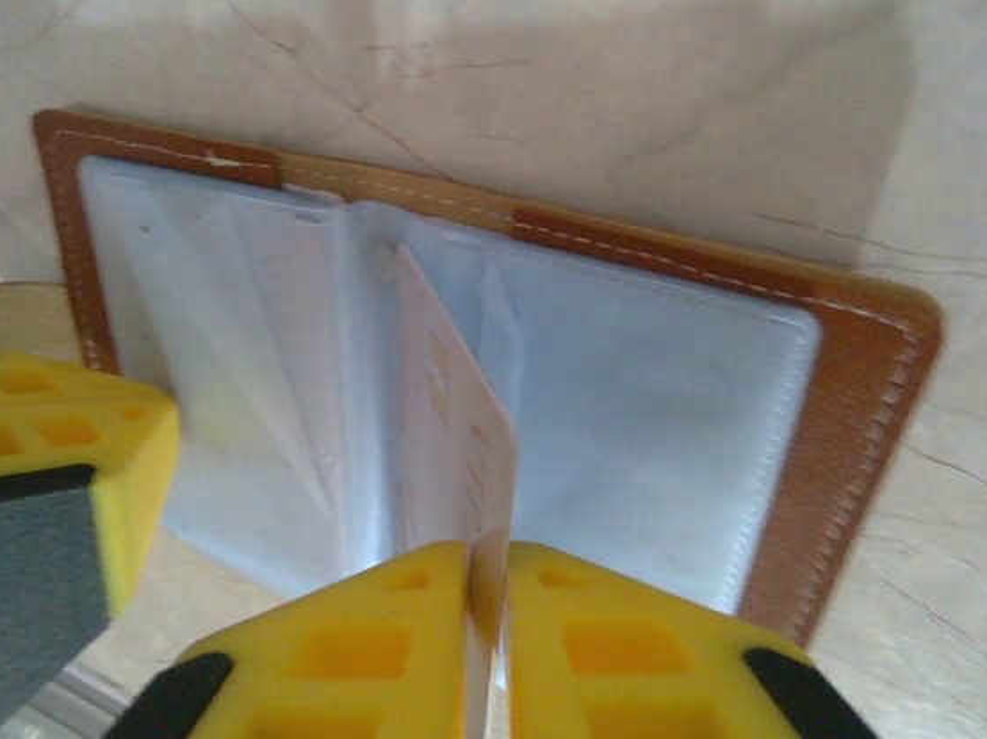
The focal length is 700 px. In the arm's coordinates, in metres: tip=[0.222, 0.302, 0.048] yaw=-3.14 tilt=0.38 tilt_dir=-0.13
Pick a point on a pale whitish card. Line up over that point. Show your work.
Pale whitish card: at (458, 440)
Where the gripper would land: (538, 471)
Error right in the image ~ -0.007 m
Error up in the image ~ 0.014 m
Image right, in the arm's axes = (cos(yaw), sin(yaw)) = (cos(-3.14), sin(-3.14)) = (-1.000, -0.002)
Image up, in the arm's axes = (-sin(yaw), cos(yaw)) = (0.002, -1.000)
Move = error right * image right + error up * image up = -0.007 * (-1.000, -0.002) + 0.014 * (0.002, -1.000) = (0.007, -0.014) m
Goal = tip + move = (0.222, 0.302) + (0.007, -0.014) = (0.229, 0.288) m
Length of the move = sqrt(0.007**2 + (-0.014)**2) = 0.016 m
Lined up to begin with (within 0.02 m)? 0.016 < 0.02, so yes
